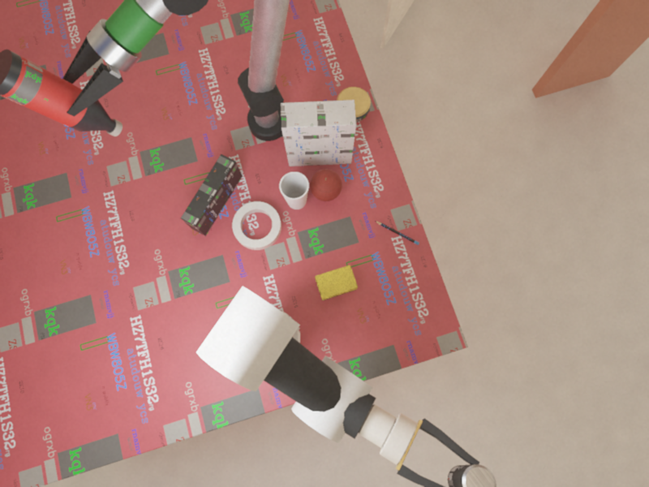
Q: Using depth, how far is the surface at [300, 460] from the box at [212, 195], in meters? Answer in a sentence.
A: It's about 1.143 meters.
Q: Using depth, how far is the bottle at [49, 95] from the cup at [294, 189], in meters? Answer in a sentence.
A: It's about 0.543 meters.
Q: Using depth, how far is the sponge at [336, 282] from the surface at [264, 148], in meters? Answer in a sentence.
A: It's about 0.390 meters.
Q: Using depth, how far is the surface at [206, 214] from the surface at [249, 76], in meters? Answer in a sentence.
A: It's about 0.317 meters.
